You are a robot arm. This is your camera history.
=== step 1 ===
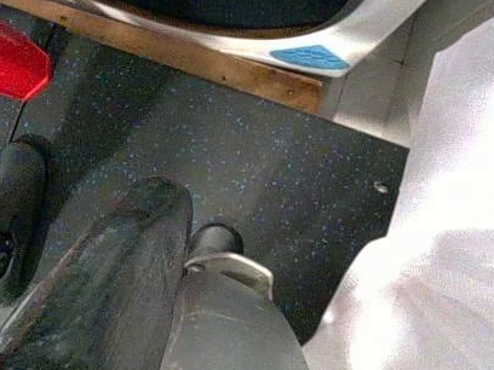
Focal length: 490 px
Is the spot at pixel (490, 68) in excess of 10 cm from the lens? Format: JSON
{"value": true}

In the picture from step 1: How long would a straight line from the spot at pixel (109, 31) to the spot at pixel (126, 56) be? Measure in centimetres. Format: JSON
{"value_cm": 10.4}

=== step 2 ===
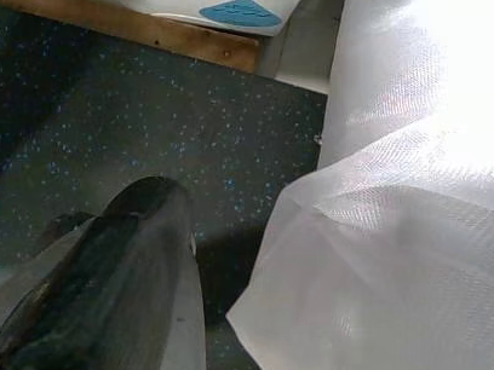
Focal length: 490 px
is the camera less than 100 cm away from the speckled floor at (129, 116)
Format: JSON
{"value": true}

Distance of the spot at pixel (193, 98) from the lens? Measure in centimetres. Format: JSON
{"value_cm": 61.3}

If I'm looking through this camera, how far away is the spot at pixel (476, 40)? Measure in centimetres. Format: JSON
{"value_cm": 15.7}

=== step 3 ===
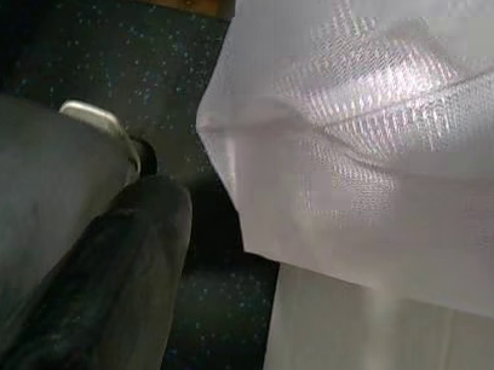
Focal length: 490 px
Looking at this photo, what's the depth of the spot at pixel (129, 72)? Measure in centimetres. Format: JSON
{"value_cm": 59.9}

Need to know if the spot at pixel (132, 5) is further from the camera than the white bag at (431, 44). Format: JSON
{"value": true}

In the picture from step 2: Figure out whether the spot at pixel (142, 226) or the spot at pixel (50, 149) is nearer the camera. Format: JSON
{"value": "spot at pixel (142, 226)"}

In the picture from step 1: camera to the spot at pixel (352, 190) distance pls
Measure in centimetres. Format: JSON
{"value_cm": 62.1}

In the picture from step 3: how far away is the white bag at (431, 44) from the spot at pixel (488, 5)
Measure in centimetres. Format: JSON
{"value_cm": 1.6}

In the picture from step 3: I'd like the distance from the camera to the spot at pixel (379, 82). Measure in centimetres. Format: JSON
{"value_cm": 10.4}

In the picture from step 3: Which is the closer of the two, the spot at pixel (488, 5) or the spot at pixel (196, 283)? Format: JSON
{"value": "spot at pixel (488, 5)"}

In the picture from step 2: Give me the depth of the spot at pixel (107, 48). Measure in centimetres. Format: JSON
{"value_cm": 60.2}

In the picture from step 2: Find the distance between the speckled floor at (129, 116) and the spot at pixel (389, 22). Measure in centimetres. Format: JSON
{"value_cm": 44.3}

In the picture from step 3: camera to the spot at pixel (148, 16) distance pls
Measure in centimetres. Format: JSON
{"value_cm": 59.3}

